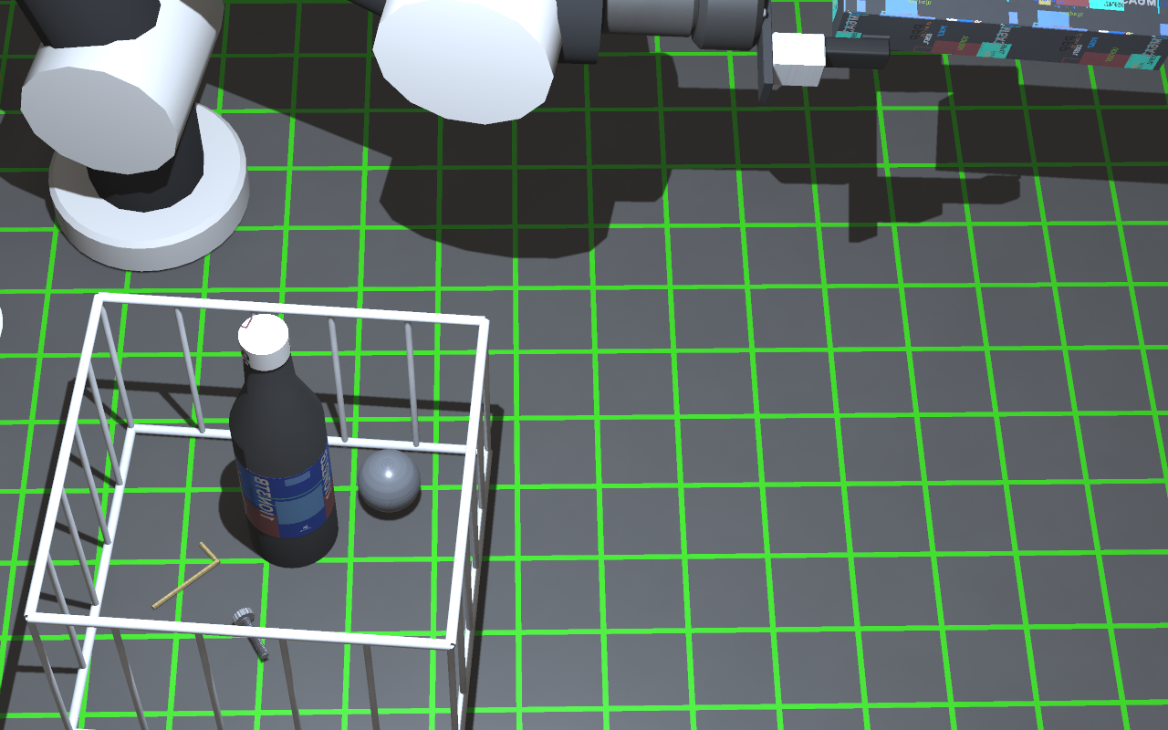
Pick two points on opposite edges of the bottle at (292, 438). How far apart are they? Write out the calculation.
Real size ~ 5.8 cm
Edges: (233, 448), (326, 433)
Size in the image = sqrt((326 - 233)**2 + (448 - 433)**2) = 94 px
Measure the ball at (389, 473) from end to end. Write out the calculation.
Real size ~ 4.2 cm
Edges: (389, 449), (389, 512)
Size in the image = 512 - 449 = 63 px
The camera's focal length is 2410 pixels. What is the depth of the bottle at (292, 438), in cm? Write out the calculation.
Depth = focal length * real size / size in the image = 2410 * 5.8 / 94 = 148.7 cm
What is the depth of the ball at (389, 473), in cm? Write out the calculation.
Depth = focal length * real size / size in the image = 2410 * 4.2 / 63 = 160.7 cm
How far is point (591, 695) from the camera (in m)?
1.567
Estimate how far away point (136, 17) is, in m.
1.601
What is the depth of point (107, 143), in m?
1.648
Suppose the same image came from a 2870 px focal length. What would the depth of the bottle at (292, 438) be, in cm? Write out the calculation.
Depth = focal length * real size / size in the image = 2870 * 5.8 / 94 = 177.1 cm
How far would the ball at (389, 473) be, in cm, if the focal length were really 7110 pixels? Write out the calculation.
Depth = focal length * real size / size in the image = 7110 * 4.2 / 63 = 474.0 cm
